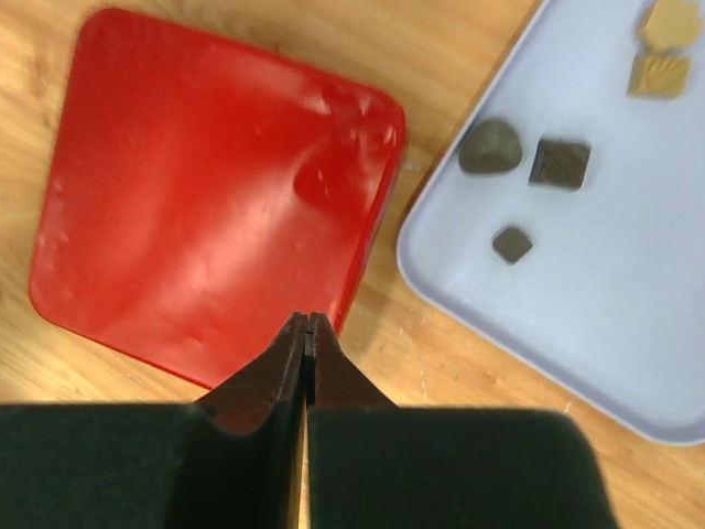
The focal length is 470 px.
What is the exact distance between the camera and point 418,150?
0.952ft

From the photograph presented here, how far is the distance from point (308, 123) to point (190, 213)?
0.258ft

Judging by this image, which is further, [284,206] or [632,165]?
[632,165]

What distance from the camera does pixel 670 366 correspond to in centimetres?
29.0

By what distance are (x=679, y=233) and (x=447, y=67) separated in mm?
162

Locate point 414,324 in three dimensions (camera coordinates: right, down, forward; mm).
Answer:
(40, 39, 310)

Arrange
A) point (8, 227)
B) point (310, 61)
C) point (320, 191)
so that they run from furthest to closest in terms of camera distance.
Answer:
point (8, 227), point (310, 61), point (320, 191)

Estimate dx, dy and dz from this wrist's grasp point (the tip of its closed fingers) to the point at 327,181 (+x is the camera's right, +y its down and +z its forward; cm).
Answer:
(0.1, -6.0, 8.6)

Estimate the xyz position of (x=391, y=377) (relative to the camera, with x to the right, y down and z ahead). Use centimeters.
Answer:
(2.6, 7.5, 31.9)

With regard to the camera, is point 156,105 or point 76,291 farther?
point 76,291

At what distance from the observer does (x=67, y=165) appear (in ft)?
0.83

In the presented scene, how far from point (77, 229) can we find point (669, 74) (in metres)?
0.33

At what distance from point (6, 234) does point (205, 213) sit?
20.7 cm

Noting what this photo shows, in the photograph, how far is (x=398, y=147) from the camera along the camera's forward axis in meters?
0.23

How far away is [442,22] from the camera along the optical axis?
0.903 ft

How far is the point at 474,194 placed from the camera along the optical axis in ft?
0.94

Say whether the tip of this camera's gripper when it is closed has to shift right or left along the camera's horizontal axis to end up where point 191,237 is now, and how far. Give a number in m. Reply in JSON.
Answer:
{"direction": "left", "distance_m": 0.073}

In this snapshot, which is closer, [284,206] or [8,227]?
[284,206]

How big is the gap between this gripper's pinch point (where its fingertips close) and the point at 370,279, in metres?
0.16

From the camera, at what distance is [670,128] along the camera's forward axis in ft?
0.88

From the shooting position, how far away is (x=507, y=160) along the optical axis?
0.26m

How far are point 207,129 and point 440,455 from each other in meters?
0.23

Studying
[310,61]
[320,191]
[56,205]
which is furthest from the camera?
[310,61]

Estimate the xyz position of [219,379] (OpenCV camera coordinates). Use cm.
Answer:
(-7.4, 6.4, 26.2)

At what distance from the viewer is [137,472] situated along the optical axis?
3.0 cm

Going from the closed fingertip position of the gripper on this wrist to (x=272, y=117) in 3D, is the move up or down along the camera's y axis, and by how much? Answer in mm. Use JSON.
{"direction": "up", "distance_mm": 91}

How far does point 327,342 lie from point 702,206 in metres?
0.26
